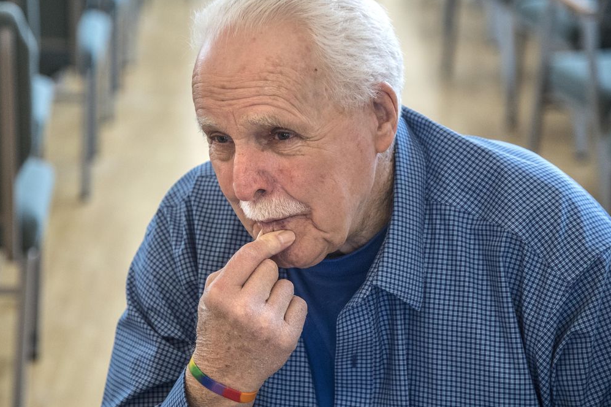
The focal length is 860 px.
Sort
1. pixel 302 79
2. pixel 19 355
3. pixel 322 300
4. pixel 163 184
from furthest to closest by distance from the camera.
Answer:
pixel 163 184 → pixel 19 355 → pixel 322 300 → pixel 302 79

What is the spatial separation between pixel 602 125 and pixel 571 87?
0.29 m

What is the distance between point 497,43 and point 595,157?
68.5 inches

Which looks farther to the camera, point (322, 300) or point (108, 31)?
point (108, 31)

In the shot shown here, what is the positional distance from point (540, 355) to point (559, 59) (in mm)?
2533

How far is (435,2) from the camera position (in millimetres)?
6158

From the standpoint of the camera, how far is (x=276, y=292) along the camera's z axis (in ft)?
3.60

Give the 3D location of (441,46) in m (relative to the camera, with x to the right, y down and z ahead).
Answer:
(0.83, -0.96, 5.25)

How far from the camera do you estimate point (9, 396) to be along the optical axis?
7.61 feet

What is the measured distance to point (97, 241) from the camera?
309cm

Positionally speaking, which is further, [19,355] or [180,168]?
[180,168]

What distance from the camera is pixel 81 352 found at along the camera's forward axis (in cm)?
251

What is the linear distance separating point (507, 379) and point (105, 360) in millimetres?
1576

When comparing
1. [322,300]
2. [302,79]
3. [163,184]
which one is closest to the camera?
[302,79]

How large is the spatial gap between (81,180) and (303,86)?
2454 mm

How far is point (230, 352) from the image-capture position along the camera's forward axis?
108 centimetres

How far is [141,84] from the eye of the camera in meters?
4.57

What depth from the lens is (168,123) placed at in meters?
4.13

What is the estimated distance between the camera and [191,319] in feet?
4.16

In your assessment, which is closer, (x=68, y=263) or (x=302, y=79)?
(x=302, y=79)

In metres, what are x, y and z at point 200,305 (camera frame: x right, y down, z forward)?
(-0.14, 0.13, 1.11)

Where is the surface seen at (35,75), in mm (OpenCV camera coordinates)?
(-907, -430, 2861)

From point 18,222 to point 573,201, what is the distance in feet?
4.62
